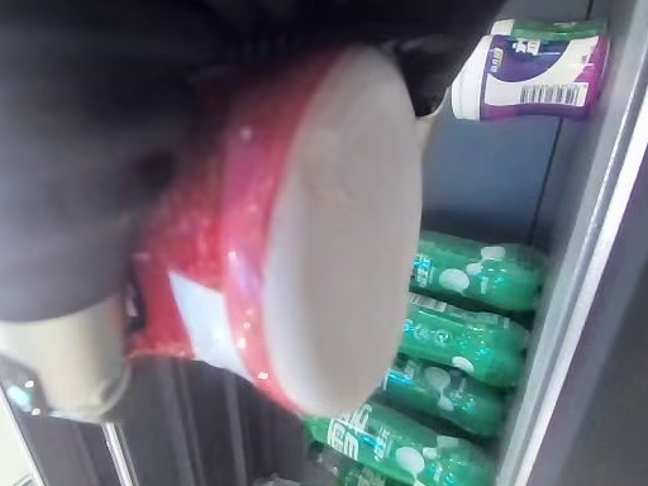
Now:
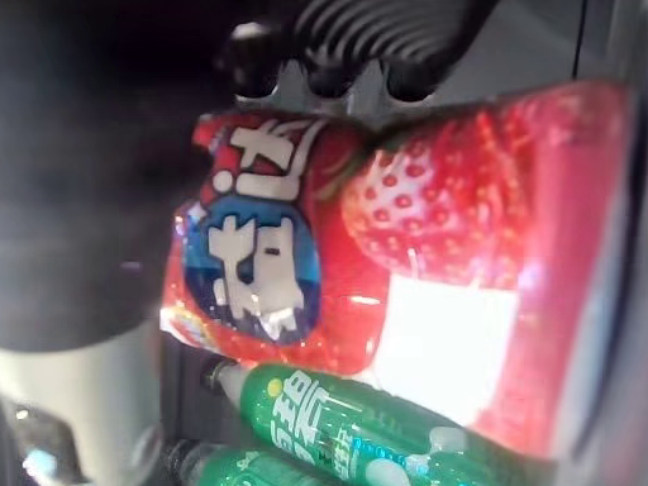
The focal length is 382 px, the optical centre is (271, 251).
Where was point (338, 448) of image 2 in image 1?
[420, 268]
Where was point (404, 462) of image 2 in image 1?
[464, 269]
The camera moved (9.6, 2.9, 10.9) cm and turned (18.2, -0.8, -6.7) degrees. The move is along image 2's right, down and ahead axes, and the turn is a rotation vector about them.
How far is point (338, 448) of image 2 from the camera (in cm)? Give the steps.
In image 1: (420, 268)
Lens distortion: small
Corrected for the turn = (420, 268) rotated by (-18.2, 0.8, 6.7) degrees = (427, 416)
Disparity in x = 427 − 338 = 89 px
Pixels from centre = 427 − 271 = 156 px
Depth = (focal length × move right − pixels from centre × move ahead) ÷ disparity = (382 × 9.6 − 156 × 10.9) ÷ 89 = (3667.2 − 1700.4) ÷ 89 = 1966.8 ÷ 89 = 22.1 cm
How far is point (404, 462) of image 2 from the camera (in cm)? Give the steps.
In image 1: (464, 269)
Lens distortion: small
Corrected for the turn = (464, 269) rotated by (-18.2, 0.8, 6.7) degrees = (475, 423)
Disparity in x = 475 − 404 = 71 px
Pixels from centre = 475 − 271 = 204 px
Depth = (focal length × move right − pixels from centre × move ahead) ÷ disparity = (382 × 9.6 − 204 × 10.9) ÷ 71 = (3667.2 − 2223.6) ÷ 71 = 1443.6 ÷ 71 = 20.3 cm
